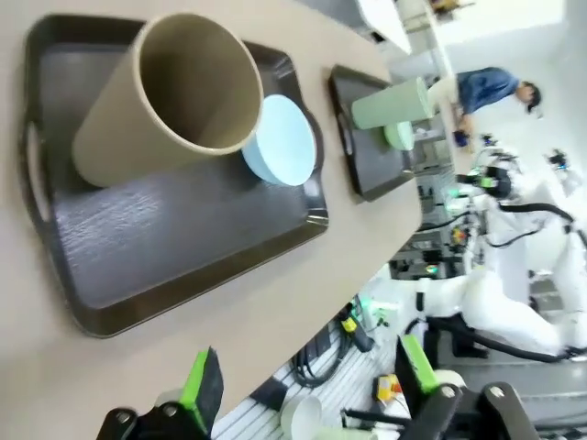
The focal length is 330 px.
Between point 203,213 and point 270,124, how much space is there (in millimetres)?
125

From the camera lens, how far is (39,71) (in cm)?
20.7

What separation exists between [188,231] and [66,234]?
13.0 cm

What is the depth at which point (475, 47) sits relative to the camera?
2.892 m

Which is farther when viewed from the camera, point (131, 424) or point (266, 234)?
point (266, 234)

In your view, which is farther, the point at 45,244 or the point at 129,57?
the point at 45,244

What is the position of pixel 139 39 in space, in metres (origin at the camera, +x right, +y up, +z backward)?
(-0.074, 0.090, -0.131)

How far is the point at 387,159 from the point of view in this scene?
0.815 metres

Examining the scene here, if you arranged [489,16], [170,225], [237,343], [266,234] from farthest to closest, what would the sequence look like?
[489,16]
[266,234]
[237,343]
[170,225]

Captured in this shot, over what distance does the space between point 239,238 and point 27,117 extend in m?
0.267

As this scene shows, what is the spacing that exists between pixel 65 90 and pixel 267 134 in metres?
0.218

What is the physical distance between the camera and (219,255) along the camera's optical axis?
36.4 cm

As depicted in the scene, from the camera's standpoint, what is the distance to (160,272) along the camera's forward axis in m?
0.303

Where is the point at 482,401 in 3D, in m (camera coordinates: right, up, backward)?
(0.057, -0.052, -0.077)

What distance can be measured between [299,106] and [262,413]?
1.851ft

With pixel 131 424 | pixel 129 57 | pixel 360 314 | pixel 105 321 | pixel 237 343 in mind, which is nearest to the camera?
pixel 131 424

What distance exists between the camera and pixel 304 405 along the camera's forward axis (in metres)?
0.629

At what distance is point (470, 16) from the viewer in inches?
109.47

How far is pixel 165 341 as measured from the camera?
0.982 feet

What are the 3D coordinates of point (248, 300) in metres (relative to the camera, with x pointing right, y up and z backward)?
(-0.054, -0.090, -0.395)

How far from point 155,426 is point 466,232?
105.64 inches

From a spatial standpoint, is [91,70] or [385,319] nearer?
[91,70]

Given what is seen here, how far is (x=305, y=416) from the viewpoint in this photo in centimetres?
62.9
